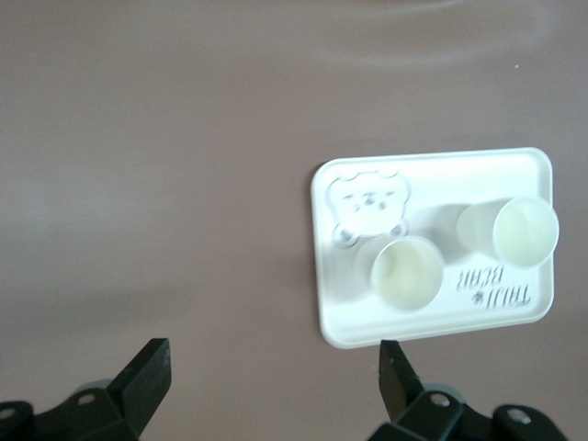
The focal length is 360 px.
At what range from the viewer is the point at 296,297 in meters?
0.420

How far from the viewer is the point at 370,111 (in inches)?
16.44

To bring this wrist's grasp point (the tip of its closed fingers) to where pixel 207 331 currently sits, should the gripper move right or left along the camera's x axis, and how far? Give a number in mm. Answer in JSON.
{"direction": "left", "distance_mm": 93}

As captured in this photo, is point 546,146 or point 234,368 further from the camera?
point 546,146

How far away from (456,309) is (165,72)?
1.454 ft

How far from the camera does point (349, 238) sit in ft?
1.382

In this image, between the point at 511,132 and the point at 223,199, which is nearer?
the point at 223,199

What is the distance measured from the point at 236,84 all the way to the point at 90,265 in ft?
0.834

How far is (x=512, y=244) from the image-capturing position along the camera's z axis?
1.299 feet

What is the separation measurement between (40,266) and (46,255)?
0.52 inches

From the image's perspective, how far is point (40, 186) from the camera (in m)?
0.373

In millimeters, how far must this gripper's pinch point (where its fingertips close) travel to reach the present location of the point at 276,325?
262

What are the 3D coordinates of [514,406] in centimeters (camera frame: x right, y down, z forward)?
(6.1, 5.1, 9.9)

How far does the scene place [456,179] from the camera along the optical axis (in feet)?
1.430

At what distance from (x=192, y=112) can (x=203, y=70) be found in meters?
0.048

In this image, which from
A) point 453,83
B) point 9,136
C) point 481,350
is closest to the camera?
point 9,136

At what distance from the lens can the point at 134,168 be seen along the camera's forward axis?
385 millimetres

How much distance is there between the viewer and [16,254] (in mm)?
374

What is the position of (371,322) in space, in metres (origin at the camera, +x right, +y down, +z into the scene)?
(0.091, 0.119, 0.431)

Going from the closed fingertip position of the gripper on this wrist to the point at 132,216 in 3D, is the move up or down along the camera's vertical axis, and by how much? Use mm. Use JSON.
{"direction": "up", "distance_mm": 71}

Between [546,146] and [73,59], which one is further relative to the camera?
[546,146]

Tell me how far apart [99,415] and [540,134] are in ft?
1.760

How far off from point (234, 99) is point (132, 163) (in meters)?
0.132

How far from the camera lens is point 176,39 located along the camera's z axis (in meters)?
0.382

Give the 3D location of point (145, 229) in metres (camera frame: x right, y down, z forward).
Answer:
(-0.167, 0.005, 0.391)

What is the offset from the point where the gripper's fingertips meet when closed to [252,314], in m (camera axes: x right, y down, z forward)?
(-0.042, 0.043, 0.250)

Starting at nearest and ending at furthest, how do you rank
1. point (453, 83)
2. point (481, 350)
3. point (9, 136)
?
point (9, 136) < point (453, 83) < point (481, 350)
